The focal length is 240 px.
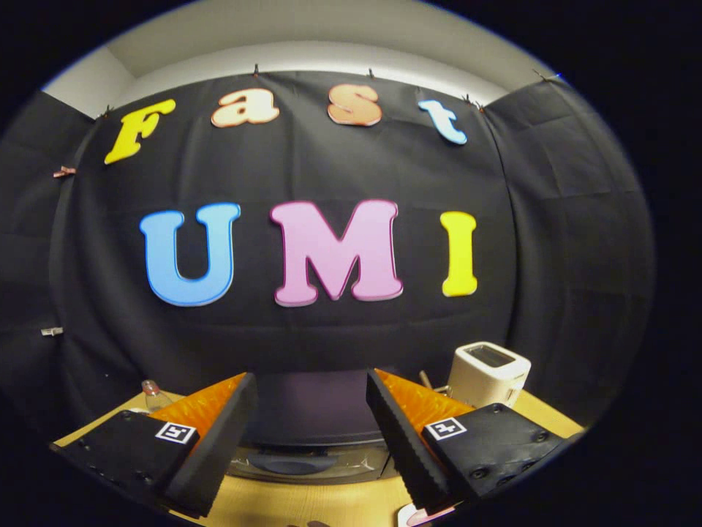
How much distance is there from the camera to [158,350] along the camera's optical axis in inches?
19.37

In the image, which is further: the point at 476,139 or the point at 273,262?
the point at 476,139

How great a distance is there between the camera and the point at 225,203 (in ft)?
1.83

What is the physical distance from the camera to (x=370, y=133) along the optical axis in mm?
652

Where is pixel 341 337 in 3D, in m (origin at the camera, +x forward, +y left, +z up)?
(0.619, 0.022, -0.233)

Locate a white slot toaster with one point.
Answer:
(488, 373)

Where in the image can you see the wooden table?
[306,505]

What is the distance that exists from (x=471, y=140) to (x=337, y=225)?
74.7 cm

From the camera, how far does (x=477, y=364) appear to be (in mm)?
431

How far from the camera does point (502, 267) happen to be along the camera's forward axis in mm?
766

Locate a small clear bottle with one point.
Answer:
(153, 395)

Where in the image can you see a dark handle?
(292,462)

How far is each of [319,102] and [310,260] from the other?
2.049 feet

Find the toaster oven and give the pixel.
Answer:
[306,417]

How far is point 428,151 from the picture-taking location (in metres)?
0.70

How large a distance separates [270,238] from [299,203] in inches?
5.28

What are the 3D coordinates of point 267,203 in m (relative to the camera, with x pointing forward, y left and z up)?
(0.584, 0.219, 0.188)

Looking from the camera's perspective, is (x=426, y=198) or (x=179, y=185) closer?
(x=179, y=185)

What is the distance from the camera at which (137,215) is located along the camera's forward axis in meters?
0.48

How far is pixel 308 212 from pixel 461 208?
0.51 metres

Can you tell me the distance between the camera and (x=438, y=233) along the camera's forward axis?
694 mm
